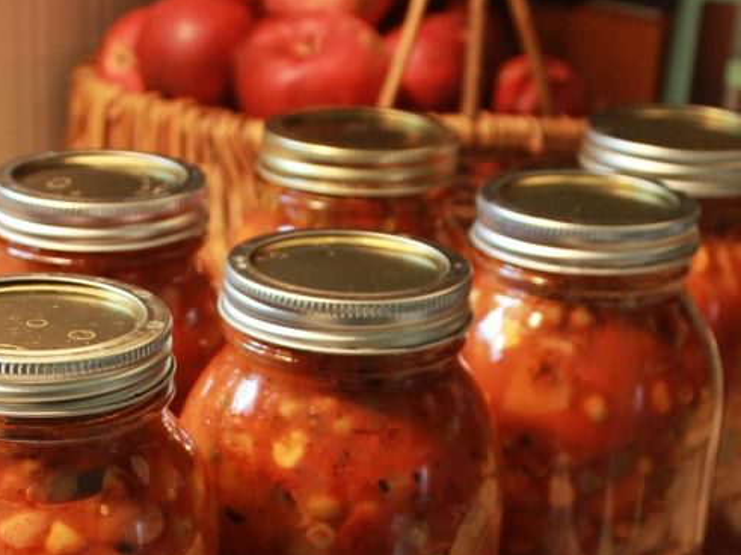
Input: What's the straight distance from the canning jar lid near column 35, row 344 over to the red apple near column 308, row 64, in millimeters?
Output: Approximately 386 mm
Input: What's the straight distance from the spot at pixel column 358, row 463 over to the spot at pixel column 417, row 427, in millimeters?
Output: Approximately 22 mm
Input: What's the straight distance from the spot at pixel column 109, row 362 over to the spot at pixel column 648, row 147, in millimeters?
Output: Approximately 295 mm
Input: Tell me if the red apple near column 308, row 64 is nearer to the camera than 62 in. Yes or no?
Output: Yes
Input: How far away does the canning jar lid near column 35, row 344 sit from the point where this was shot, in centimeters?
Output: Approximately 66.8 cm
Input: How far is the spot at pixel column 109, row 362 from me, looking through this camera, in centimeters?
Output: Approximately 65.4 cm
